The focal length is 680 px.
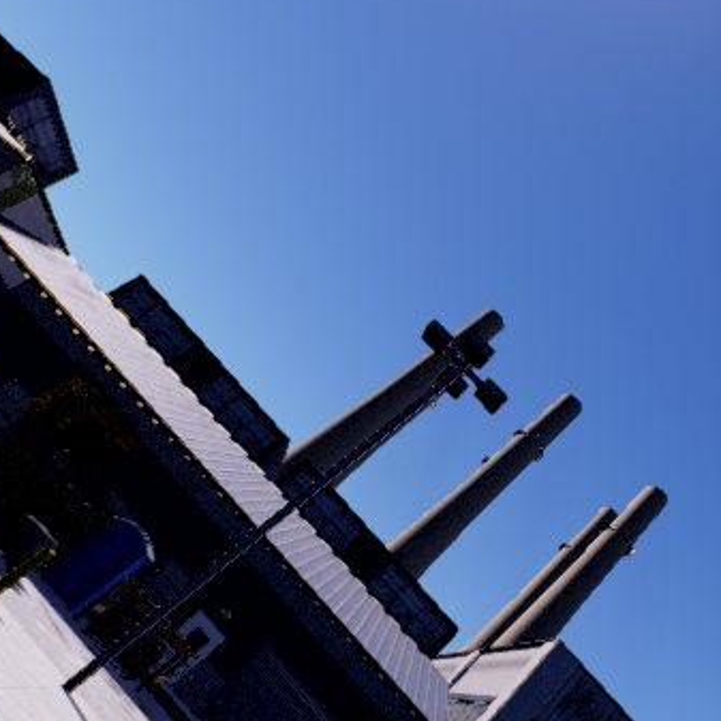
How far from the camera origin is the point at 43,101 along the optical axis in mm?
29591

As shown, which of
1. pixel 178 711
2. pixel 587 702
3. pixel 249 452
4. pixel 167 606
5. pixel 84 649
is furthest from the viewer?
pixel 249 452

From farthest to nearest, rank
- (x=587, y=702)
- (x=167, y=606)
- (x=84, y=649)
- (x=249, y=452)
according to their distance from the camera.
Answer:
(x=249, y=452)
(x=587, y=702)
(x=84, y=649)
(x=167, y=606)

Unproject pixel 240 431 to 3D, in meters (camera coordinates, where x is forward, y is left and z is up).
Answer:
(33.06, 5.42, -3.57)

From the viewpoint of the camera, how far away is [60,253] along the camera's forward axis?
30.9m

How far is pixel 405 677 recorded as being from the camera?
2198cm

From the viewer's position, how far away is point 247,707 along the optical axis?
25294 mm

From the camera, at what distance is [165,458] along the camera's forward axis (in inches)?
1133

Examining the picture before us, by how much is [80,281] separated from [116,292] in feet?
17.4

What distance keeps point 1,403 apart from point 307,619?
14718mm

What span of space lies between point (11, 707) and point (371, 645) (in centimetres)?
1512

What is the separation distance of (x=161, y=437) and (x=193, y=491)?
8.59 feet

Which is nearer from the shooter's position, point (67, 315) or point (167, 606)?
point (167, 606)

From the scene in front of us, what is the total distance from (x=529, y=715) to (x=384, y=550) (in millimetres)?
12830

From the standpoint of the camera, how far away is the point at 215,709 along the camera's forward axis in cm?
2512

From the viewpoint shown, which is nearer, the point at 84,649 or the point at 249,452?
the point at 84,649

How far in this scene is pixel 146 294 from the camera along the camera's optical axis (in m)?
35.4

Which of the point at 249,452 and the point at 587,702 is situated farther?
the point at 249,452

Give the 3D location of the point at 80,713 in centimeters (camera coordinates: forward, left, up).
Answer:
(1104, 445, -574)

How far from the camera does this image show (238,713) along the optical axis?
2515 centimetres

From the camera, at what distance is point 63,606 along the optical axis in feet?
67.2

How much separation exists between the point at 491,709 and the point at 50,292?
19.6 m

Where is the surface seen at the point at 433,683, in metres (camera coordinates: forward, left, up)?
(24.25, -2.78, -12.22)
